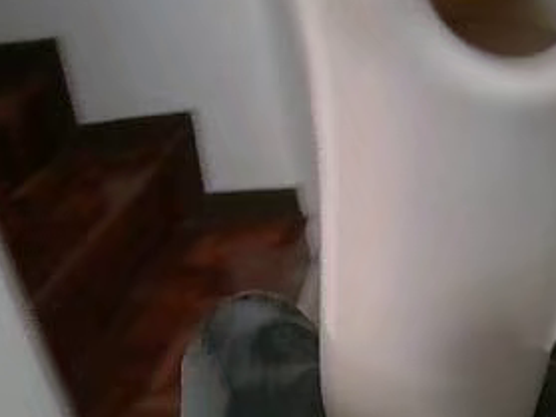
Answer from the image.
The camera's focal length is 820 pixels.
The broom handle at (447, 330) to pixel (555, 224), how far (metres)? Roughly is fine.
0.01m

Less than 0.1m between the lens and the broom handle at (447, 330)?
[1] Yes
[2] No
1

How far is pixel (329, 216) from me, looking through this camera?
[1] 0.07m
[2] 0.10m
1

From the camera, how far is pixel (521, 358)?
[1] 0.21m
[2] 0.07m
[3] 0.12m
2

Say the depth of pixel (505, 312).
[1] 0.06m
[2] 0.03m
1

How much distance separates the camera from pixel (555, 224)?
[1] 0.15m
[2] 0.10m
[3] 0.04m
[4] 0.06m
4

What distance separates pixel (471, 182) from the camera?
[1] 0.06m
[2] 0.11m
1

